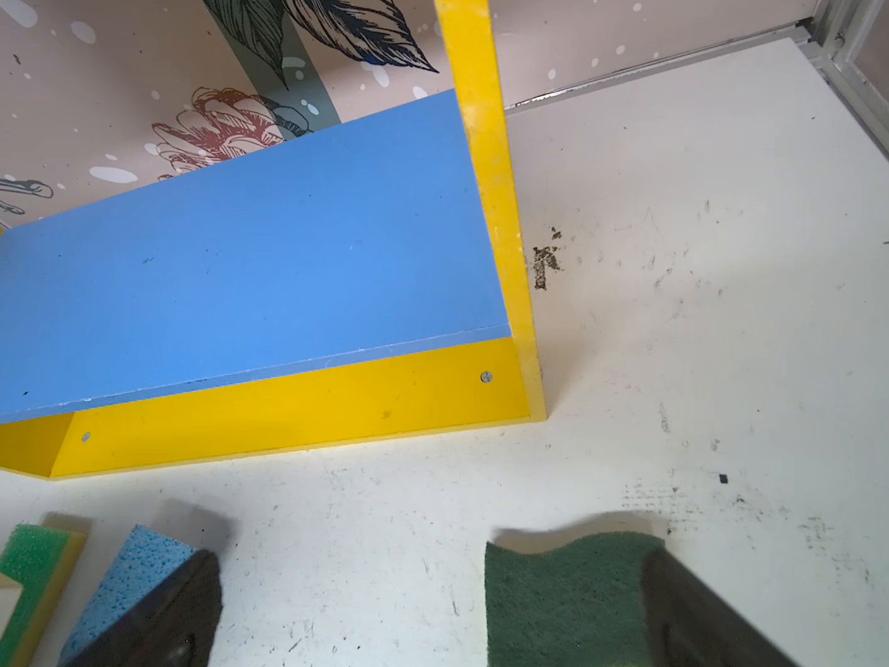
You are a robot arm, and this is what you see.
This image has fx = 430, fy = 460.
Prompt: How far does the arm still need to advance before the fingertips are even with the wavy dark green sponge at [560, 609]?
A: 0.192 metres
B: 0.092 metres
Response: B

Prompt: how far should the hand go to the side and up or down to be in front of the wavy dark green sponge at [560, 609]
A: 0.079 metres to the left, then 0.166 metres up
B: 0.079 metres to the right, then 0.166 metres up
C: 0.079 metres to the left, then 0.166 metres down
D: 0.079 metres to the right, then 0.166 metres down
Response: D

